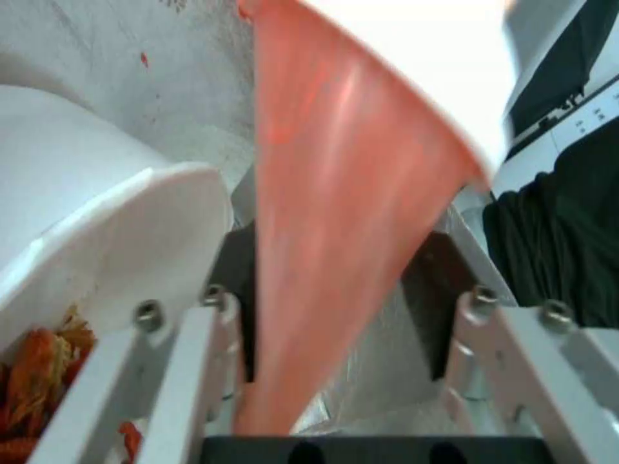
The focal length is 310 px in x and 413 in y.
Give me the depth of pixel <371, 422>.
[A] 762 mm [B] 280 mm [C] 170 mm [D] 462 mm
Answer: B
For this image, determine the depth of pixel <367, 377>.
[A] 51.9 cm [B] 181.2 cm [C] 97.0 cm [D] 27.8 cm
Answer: D
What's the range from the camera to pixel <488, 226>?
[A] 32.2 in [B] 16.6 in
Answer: A
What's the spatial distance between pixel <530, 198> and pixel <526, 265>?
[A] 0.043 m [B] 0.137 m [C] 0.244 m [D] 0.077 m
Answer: B
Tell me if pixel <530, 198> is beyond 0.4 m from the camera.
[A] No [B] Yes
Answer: B
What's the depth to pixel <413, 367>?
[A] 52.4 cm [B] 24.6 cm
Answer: B
